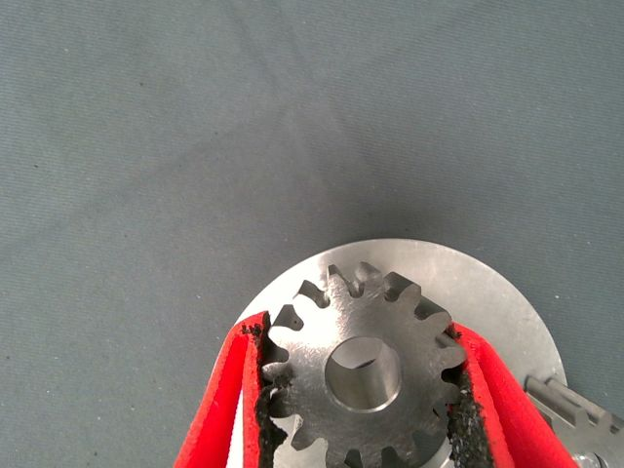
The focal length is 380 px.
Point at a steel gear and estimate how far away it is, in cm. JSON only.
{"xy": [343, 402], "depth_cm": 7.7}
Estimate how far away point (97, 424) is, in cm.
14.6
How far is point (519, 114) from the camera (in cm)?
15.4
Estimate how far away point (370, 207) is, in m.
0.151
